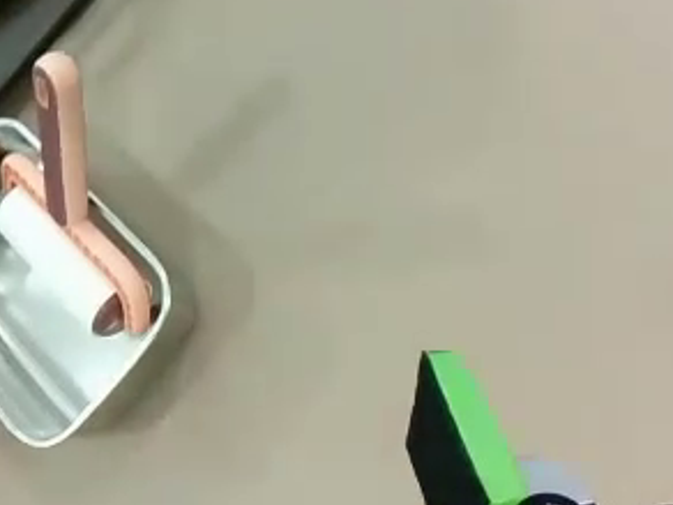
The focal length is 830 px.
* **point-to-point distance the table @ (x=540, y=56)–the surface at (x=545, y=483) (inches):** 14.9
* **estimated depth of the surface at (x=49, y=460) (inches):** 18.9
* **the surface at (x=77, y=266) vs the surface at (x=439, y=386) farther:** surface at (x=77, y=266)
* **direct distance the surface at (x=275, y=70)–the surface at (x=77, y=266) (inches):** 6.6
